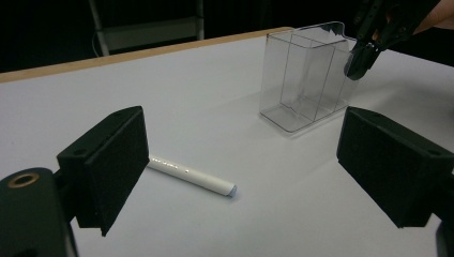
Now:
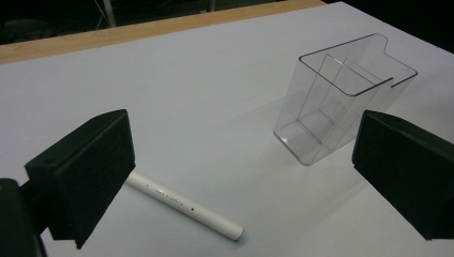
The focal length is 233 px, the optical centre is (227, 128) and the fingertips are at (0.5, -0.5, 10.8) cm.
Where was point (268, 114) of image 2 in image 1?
[250, 102]
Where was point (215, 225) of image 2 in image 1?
[207, 184]
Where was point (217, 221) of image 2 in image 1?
[210, 180]
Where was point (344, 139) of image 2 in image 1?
[320, 114]
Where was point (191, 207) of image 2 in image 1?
[184, 170]
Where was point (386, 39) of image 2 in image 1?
[343, 25]
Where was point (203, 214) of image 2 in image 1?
[196, 175]
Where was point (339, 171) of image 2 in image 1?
[319, 140]
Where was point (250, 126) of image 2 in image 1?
[236, 111]
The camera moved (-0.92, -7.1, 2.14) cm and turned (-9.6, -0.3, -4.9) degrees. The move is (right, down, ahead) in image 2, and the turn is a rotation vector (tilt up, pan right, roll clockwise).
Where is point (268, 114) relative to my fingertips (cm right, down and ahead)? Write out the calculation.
Match in image 1: (250, 102)
Lens distortion: small
Corrected for the turn = (250, 102) rotated by (9.6, 0.3, 4.9) degrees = (256, 64)
Parallax in y = 64 - 114 = -50 px
Pixels from centre = 64 - 128 = -64 px
Depth = (focal length × move down - pixels from centre × move ahead) / parallax = (233 × (-7.1) - (-64) × 2.14) / (-50) = (-1654.3 - (-136.96)) / (-50) = -1517.34 / (-50) = 30.3 cm
Right of the camera = (x - centre x) × depth / focal length = (268 - 227) × 30.3 / 233 = 5.3 cm
Down from the camera = (y - centre y) × depth / focal length = (114 - 128) × 30.3 / 233 = -1.8 cm
From the fingertips = (right, down, depth) - fingertips = (5.3, -1.8, 30.3) - (0.5, -0.5, 10.8) = (4.8, -1.3, 19.5) cm
Would the fingertips close on that exact spot? no
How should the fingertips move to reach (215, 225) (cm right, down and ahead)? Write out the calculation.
Match in image 1: (207, 184)
Lens distortion: small
Corrected for the turn = (207, 184) rotated by (9.6, 0.3, 4.9) degrees = (206, 142)
Parallax in y = 142 - 225 = -83 px
Pixels from centre = 142 - 128 = 14 px
Depth = (focal length × move down - pixels from centre × move ahead) / parallax = (233 × (-7.1) - 14 × 2.14) / (-83) = (-1654.3 - 29.96) / (-83) = -1684.26 / (-83) = 20.3 cm
Right of the camera = (x - centre x) × depth / focal length = (215 - 227) × 20.3 / 233 = -1.0 cm
Down from the camera = (y - centre y) × depth / focal length = (225 - 128) × 20.3 / 233 = 8.5 cm
From the fingertips = (right, down, depth) - fingertips = (-1.0, 8.5, 20.3) - (0.5, -0.5, 10.8) = (-1.5, 9.0, 9.5) cm
Would the fingertips close on that exact spot? no
